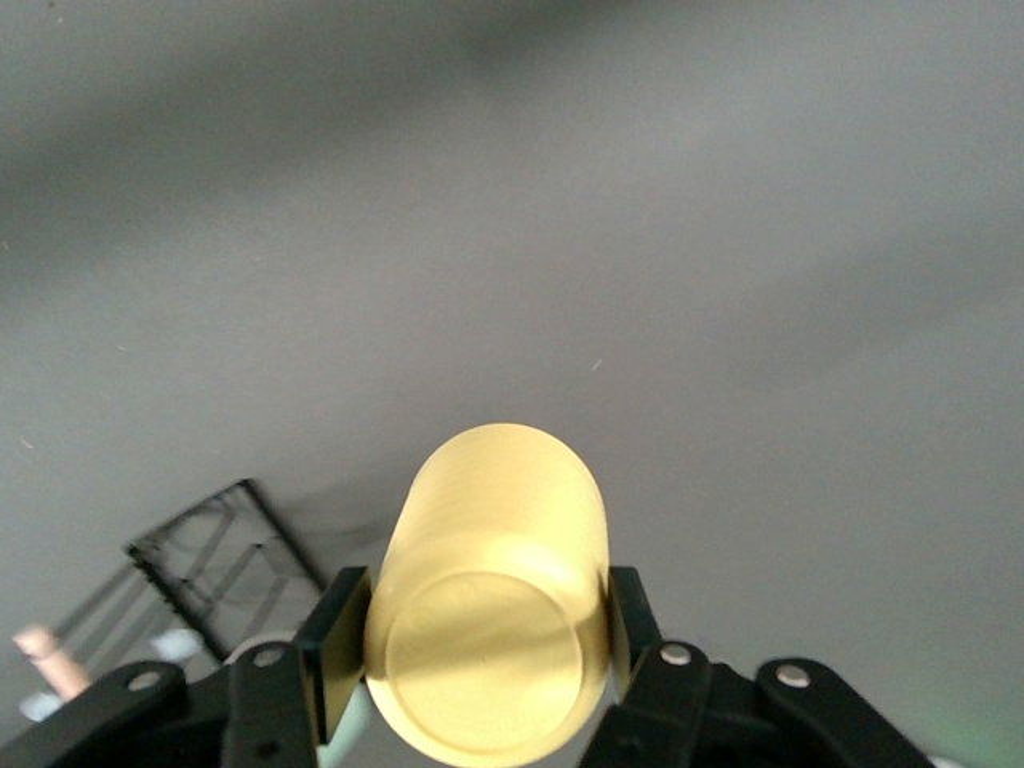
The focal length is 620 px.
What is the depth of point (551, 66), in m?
0.437
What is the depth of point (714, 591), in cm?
56.4
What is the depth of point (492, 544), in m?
0.134
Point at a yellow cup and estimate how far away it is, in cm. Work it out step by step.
Location: (485, 623)
Endpoints: (373, 595), (605, 595)
Size in the image = 605 - 373 = 232 px
Actual size ≈ 5.2 cm
Depth = focal length × actual size / size in the image = 620 × 5.2 / 232 = 13.9 cm
